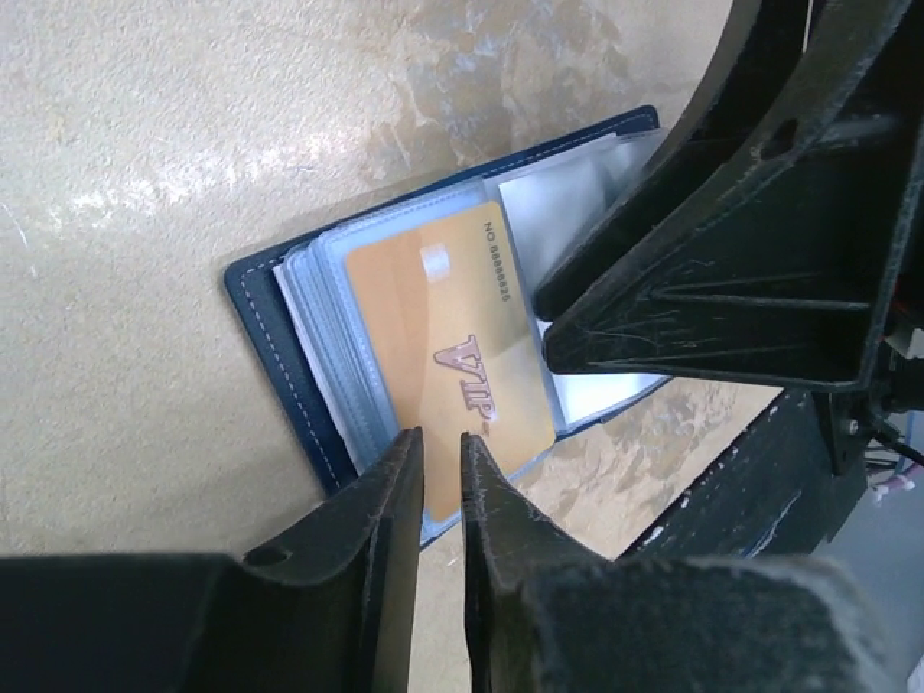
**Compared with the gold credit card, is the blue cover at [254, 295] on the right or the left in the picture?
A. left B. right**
A

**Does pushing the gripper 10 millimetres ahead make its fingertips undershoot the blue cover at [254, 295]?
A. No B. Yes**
B

